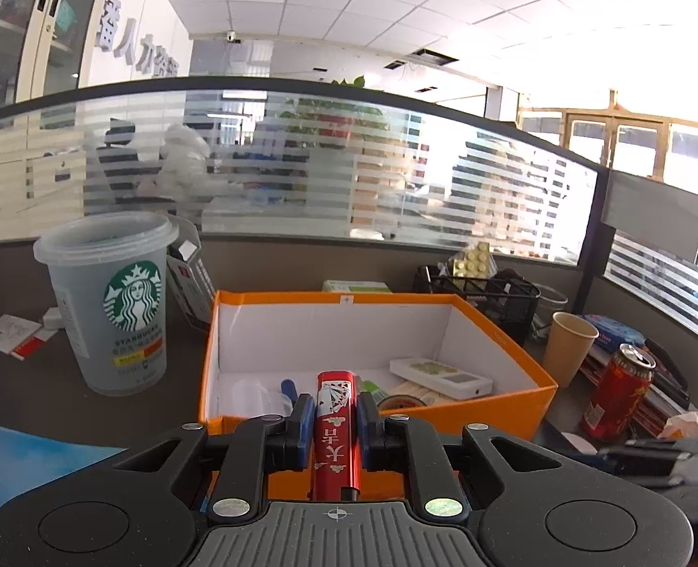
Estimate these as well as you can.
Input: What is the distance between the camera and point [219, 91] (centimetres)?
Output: 40.5 cm
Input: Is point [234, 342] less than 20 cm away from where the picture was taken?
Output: no
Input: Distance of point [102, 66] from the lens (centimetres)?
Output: 159.8 cm
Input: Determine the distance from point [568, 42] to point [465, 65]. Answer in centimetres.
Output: 188.5 cm
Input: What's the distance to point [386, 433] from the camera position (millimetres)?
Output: 98 mm
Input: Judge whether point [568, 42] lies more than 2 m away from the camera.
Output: yes
